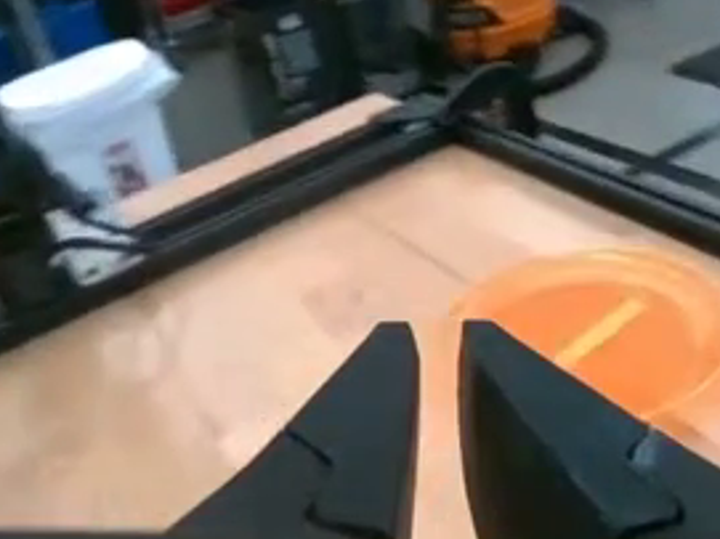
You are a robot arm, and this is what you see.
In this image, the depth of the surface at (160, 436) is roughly 46.8 cm.
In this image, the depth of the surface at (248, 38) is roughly 271.4 cm.
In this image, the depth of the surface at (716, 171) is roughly 215.3 cm.
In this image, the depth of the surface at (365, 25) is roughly 266.8 cm.
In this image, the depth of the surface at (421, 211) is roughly 60.9 cm.
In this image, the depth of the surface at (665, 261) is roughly 47.8 cm.
